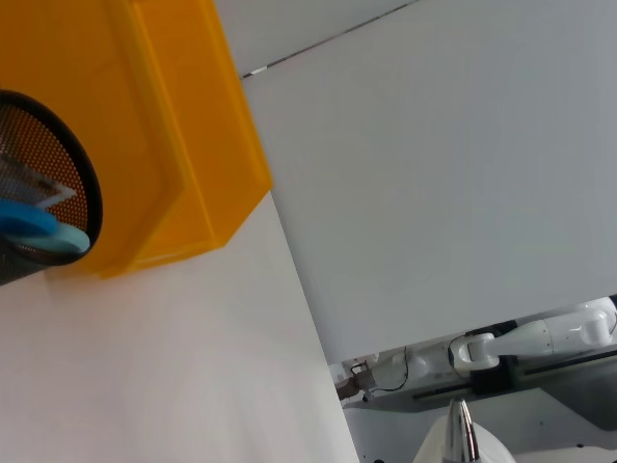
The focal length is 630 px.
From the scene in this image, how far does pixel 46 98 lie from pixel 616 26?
0.59 m

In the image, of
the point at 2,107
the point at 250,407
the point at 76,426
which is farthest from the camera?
the point at 250,407

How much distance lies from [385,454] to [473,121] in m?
1.56

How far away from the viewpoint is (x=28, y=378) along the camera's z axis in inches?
14.92

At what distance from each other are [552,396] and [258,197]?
64.34 inches

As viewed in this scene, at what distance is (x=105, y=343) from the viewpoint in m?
0.45

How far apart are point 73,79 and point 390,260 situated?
1.596 feet

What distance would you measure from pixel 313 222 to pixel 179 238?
0.35 meters

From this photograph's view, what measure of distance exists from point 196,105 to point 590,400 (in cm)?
170.5

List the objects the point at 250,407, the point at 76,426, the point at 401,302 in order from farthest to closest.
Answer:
the point at 401,302 > the point at 250,407 > the point at 76,426

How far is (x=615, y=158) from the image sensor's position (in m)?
0.71

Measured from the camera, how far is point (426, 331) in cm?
79.3

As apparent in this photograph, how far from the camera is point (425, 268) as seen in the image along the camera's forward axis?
0.78 metres

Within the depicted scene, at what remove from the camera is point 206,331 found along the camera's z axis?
57.5 centimetres

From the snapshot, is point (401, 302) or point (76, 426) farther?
point (401, 302)

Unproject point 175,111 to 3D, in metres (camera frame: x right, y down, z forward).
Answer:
(-0.108, -0.097, 0.515)

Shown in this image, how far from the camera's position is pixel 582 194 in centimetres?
72.1

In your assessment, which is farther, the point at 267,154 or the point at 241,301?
the point at 267,154

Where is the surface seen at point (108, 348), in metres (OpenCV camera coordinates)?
(-0.142, 0.083, 0.451)

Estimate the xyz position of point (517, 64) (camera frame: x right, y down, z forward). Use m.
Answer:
(0.238, -0.190, 0.729)

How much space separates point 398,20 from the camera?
765 millimetres

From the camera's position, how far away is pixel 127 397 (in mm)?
452

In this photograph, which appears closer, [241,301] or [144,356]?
[144,356]
